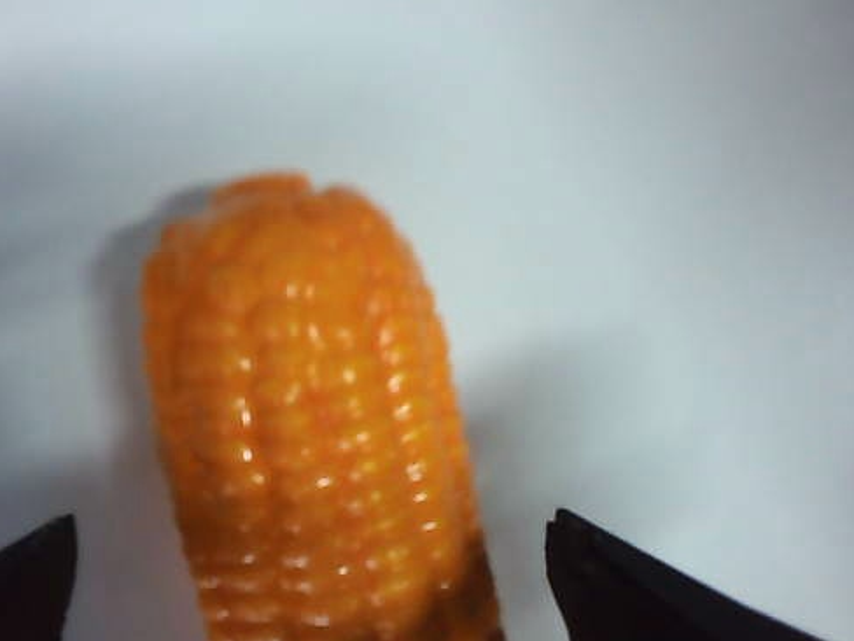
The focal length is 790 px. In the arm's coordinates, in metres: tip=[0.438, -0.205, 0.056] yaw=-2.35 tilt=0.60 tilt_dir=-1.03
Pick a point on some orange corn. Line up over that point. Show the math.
Orange corn: pixel (317, 538)
Going straight down, the gripper lands at: (314, 540)
Error right in the image ≈ -0.001 m
Error up in the image ≈ 0.000 m
Image right, in the arm's axes = (cos(yaw), sin(yaw)) = (cos(-2.35), sin(-2.35)) = (-0.703, -0.711)
Image up, in the arm's axes = (-sin(yaw), cos(yaw)) = (0.711, -0.703)
Move = error right × image right + error up × image up = -0.001 × (-0.703, -0.711) + 0.000 × (0.711, -0.703) = (0.001, 0.001) m
New position = tip + move = (0.438, -0.205) + (0.001, 0.001) = (0.439, -0.204) m
Distance to move = √(0.001² + 0.001²) = 0.001 m
Lined up before moving (within 0.02 m)? 0.001 < 0.02, so yes
